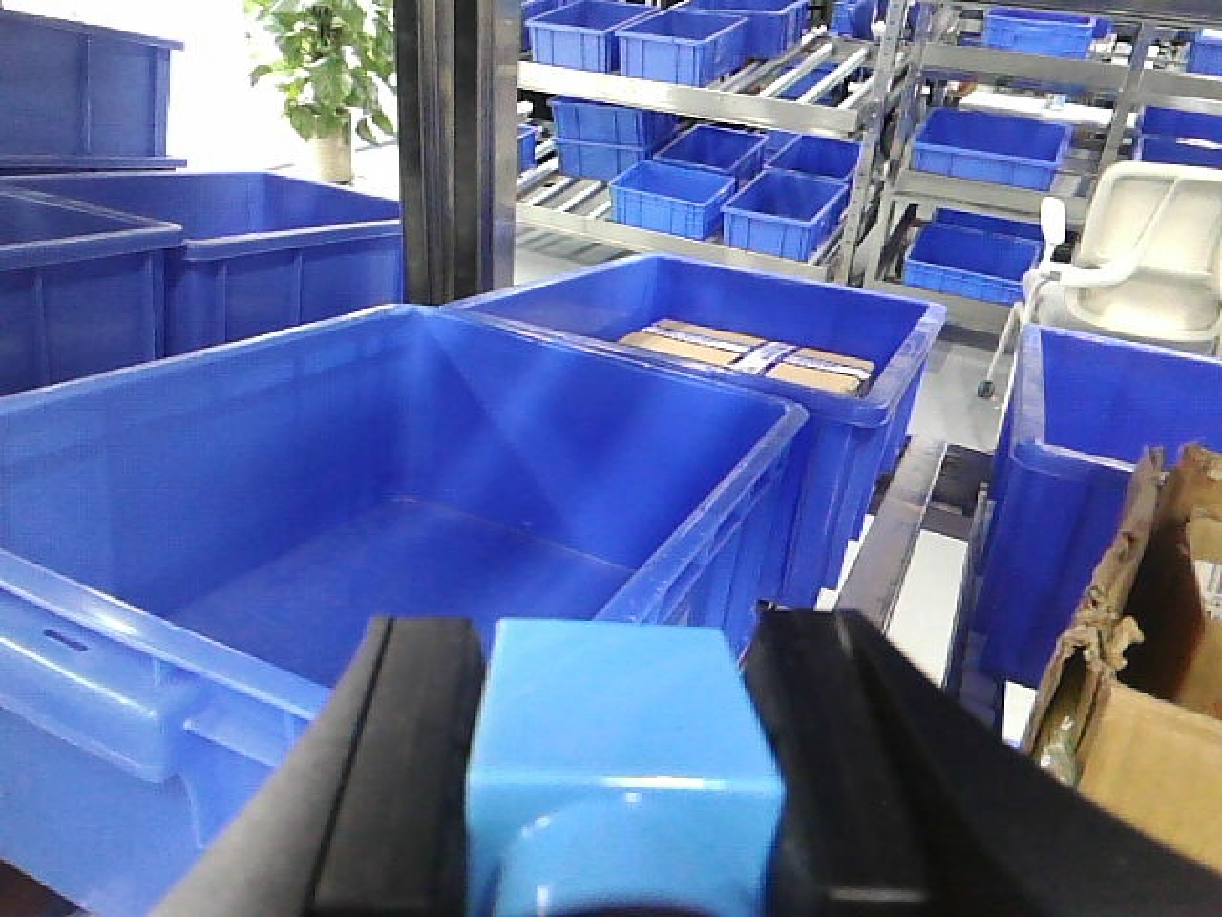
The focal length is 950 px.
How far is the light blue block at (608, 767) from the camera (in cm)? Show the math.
Physical size ≈ 2.8 cm
Edge pixels: (468, 767), (776, 767)
Apparent size = 776 - 468 = 308 px
Depth = focal length * physical size / apparent size = 950 * 2.8 / 308 = 8.6 cm
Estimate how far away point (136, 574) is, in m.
0.519
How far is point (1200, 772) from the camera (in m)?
0.323
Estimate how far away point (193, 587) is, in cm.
56.4
